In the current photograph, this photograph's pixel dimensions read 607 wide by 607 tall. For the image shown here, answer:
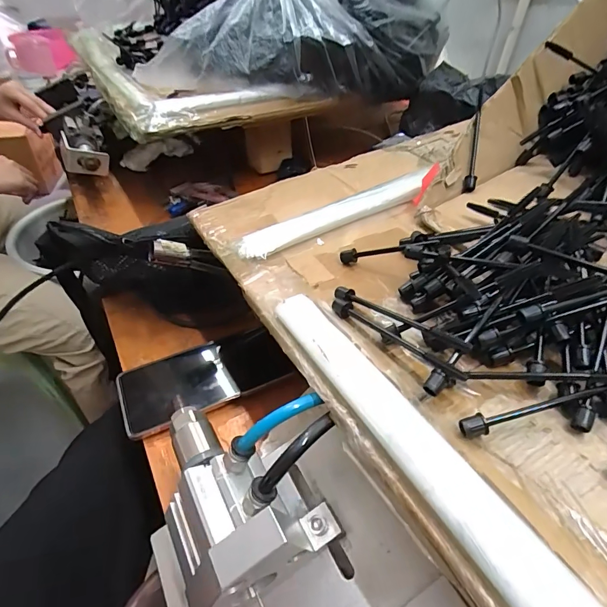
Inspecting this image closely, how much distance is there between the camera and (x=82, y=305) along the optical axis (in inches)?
22.21

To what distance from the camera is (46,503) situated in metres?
0.433

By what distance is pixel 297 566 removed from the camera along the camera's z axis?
247 mm

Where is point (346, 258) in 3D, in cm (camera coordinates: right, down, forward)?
(3.4, -3.5, 31.8)

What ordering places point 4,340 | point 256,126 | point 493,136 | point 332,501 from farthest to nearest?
point 4,340
point 256,126
point 493,136
point 332,501

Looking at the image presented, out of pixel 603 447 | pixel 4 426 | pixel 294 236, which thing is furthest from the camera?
pixel 4 426

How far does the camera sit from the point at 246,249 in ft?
1.098

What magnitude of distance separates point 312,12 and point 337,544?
0.617 m

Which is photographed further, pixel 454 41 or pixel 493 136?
pixel 454 41

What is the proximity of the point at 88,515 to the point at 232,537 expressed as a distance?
337mm

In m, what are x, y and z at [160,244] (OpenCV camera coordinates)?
(-0.131, -0.054, 0.368)

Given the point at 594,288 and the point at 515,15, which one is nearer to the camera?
the point at 594,288

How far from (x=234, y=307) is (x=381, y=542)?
306 millimetres

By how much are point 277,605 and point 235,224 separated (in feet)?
0.977

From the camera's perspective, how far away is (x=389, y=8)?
1.806 feet

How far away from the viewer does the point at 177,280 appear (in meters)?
0.481

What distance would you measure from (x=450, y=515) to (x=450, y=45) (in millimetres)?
1041

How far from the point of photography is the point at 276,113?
603 mm

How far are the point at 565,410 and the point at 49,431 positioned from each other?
5.260ft

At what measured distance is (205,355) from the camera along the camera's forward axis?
41.4 cm

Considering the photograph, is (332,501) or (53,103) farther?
(53,103)

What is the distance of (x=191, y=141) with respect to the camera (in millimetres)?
769

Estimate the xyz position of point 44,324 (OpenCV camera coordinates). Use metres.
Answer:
(-0.489, 0.039, 0.760)
